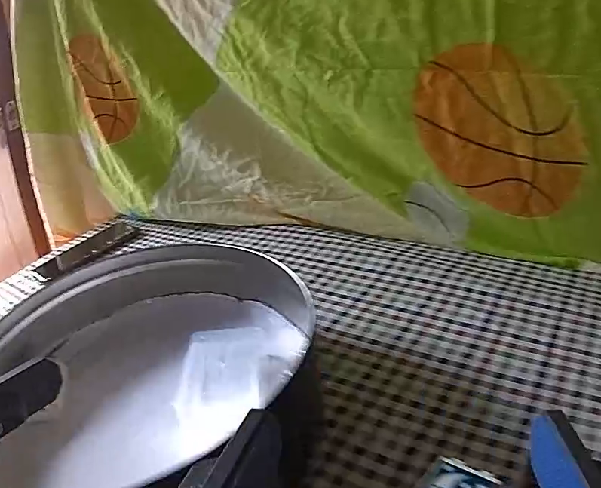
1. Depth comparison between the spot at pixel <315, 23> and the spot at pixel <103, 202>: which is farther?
spot at pixel <103, 202>
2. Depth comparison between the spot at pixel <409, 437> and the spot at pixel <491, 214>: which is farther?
spot at pixel <491, 214>
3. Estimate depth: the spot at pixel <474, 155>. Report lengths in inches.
15.1
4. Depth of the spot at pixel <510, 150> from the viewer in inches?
14.3
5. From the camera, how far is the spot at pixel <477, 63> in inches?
13.6
